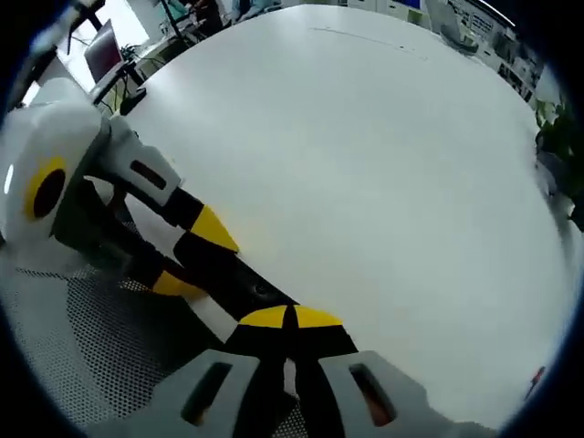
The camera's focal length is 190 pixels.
Let me know the depth of the point at column 249, row 197.
A. 3.0 inches
B. 9.9 inches
C. 6.7 inches
D. 4.5 inches
C. 6.7 inches
Estimate the distance between the camera and the point at column 263, row 318.
A. 12.5 inches
B. 3.5 inches
C. 1.8 inches
D. 6.6 inches
B. 3.5 inches
the point at column 381, row 336 vs the point at column 244, row 95, which is further away
A. the point at column 244, row 95
B. the point at column 381, row 336
A. the point at column 244, row 95
How far does the point at column 310, row 208 lie from the point of view of this shot?
A. 6.2 inches
B. 11.6 inches
A. 6.2 inches
